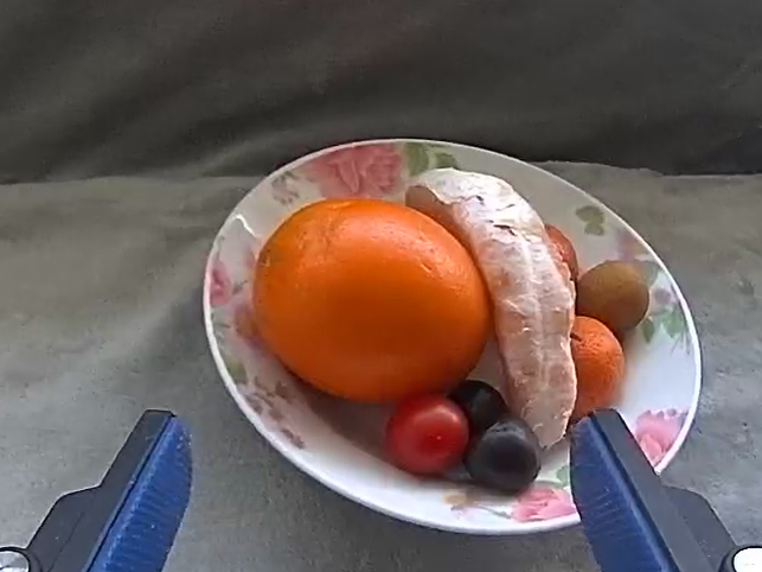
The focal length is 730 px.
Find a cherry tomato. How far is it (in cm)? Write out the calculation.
Position in the image: (426, 438)
Edge pixels: (409, 471), (444, 397)
Apparent span = sqrt((444 - 409)**2 + (471 - 397)**2) = 82 px
Physical span ~ 2.4 cm
Distance = focal length * physical span / apparent span = 730 * 2.4 / 82 = 21.4 cm
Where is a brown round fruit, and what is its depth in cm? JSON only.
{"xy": [616, 293], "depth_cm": 25.5}
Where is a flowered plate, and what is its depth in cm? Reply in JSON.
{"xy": [333, 438], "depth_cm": 21.6}
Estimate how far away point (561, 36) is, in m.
0.344
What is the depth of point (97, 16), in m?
0.286
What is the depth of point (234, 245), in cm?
25.2
